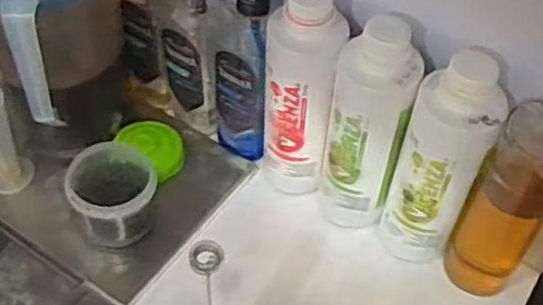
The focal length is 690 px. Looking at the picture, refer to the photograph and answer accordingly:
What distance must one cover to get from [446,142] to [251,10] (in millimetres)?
238

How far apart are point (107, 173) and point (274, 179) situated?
0.19m

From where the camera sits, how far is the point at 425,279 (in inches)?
29.57

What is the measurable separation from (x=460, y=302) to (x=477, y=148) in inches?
8.08

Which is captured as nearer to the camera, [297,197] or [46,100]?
[46,100]

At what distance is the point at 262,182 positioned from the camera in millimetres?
809

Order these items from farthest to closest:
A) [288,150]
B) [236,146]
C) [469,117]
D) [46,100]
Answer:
[236,146] → [288,150] → [46,100] → [469,117]

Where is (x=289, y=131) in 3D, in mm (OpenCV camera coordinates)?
(18, -22, 714)

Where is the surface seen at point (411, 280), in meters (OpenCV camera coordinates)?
(0.151, 0.139, 0.748)

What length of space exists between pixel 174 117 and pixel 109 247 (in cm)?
20.2

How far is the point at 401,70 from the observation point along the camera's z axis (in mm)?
611

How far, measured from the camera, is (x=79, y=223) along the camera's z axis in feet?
2.45

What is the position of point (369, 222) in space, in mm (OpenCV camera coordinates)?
(108, 77, 760)

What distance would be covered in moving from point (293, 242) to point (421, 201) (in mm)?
162

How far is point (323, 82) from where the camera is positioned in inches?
26.12

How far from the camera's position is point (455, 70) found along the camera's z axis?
0.58 m

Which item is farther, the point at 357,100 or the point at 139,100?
the point at 139,100

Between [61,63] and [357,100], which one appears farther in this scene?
[61,63]

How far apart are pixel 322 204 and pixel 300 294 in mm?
118

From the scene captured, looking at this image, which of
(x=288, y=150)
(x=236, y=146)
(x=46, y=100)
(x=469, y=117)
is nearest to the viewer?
(x=469, y=117)

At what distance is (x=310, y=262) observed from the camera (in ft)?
2.46

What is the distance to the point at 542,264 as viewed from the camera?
0.74 m

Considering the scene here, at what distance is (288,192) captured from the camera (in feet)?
2.63
